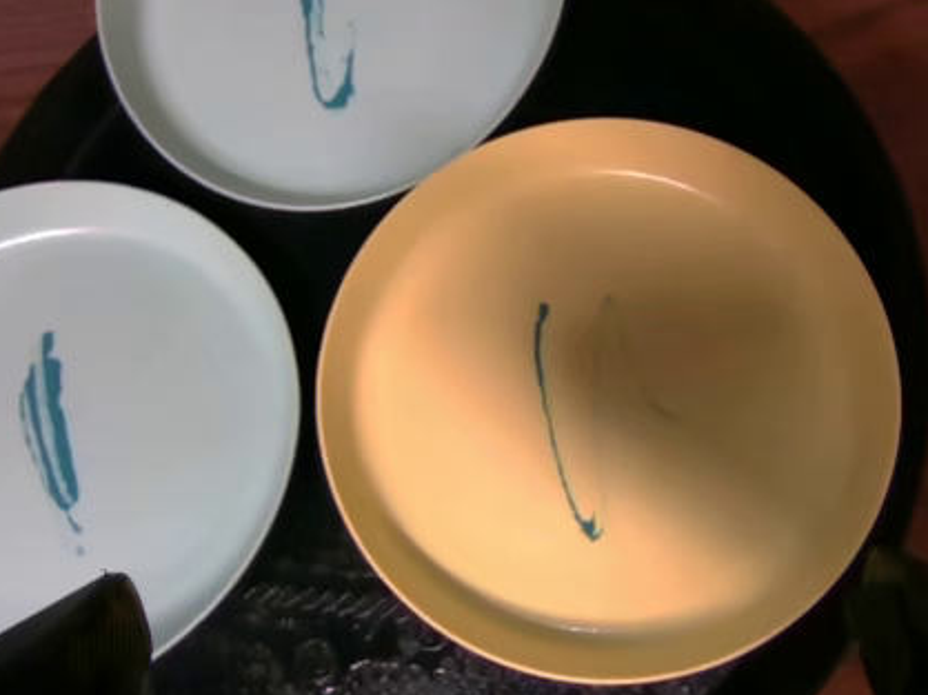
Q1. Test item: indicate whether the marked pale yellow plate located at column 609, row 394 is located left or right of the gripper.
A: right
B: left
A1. A

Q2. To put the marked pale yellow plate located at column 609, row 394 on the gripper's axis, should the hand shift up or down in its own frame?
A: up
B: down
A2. B

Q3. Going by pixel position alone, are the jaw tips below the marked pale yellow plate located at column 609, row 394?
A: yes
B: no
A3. A

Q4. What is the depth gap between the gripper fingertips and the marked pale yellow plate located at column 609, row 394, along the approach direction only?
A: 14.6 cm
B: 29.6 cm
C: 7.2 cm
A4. A

